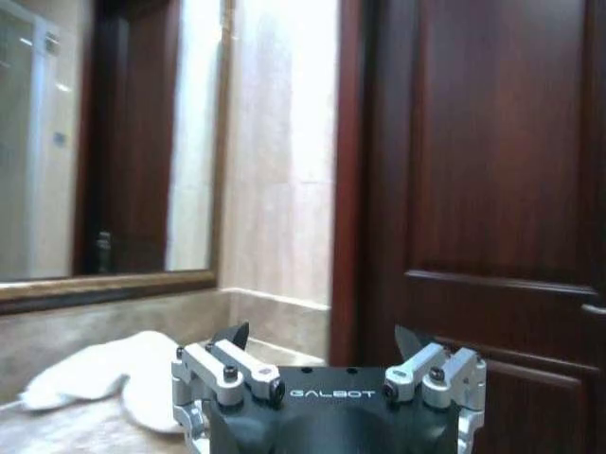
(1) Depth-wise, how much farther is point (144, 160) than point (495, 158)? Tell me briefly.
Solution: Close to 367 mm.
(2) Kindly provide the distance between point (492, 58) and point (495, 158). Tell me briefly.
Solution: Somewhere around 204 mm.
(3) Tell me how much more distant point (143, 157) is than point (37, 427). Tell me briefly.
Solution: Roughly 666 mm farther from the camera.
(4) Of point (492, 58) and point (257, 266), which lies nearer to the camera? Tell me briefly.
Solution: It looks like point (492, 58) is nearer.
(5) Using depth, how far is point (143, 157) from point (37, 427)? Tell me briefly.
Solution: Approximately 824 mm.
(6) what is distance between point (257, 266) and point (144, 160)
Tell me briefly.
Solution: My estimate is 556 mm.
(7) Can you tell how far point (376, 227) is from the camera? Tell me briefly.
Solution: It's 942 mm away.
